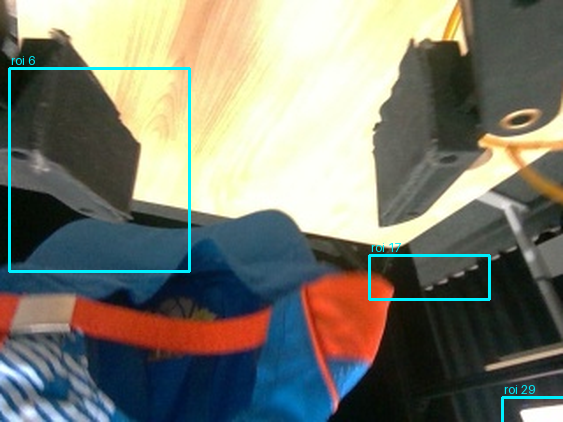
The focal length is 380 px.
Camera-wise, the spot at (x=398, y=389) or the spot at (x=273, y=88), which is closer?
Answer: spot at (x=273, y=88)
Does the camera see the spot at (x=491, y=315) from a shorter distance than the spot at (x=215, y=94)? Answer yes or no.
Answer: no
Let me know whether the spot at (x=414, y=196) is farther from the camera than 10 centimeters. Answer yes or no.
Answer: no
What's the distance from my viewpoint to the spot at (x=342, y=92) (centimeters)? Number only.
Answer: 39.2
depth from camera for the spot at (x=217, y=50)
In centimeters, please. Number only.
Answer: 34.1
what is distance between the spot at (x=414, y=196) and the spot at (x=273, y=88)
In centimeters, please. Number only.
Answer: 32.5
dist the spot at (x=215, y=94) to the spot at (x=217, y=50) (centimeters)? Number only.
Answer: 5.0
